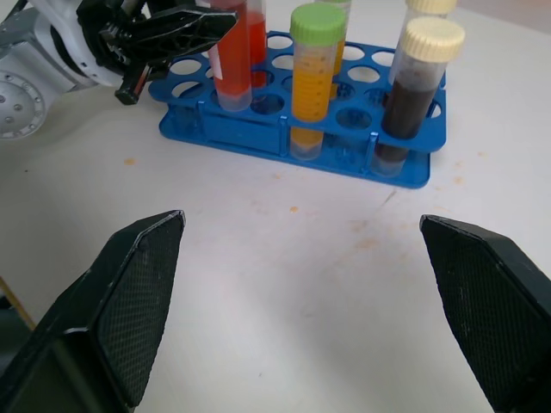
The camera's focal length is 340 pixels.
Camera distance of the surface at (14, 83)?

~24.6 centimetres

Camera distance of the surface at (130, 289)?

~6.5 centimetres

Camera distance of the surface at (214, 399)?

~19.1 centimetres

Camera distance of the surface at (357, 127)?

~26.7 centimetres

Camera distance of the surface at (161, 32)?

~20.3 centimetres

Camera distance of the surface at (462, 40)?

~19.3 centimetres

